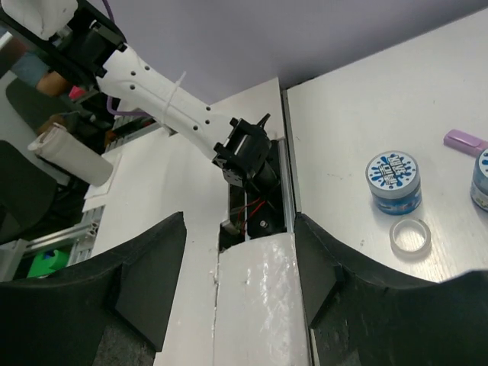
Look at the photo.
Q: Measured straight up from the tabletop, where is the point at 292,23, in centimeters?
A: 10.9 centimetres.
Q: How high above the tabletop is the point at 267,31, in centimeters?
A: 11.7 centimetres.
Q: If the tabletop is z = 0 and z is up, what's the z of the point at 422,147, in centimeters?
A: 0.0 centimetres.
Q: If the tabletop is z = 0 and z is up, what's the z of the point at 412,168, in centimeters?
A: 7.0 centimetres.
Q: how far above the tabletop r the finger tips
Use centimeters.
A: 31.0 centimetres.
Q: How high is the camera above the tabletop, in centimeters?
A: 42.6 centimetres.
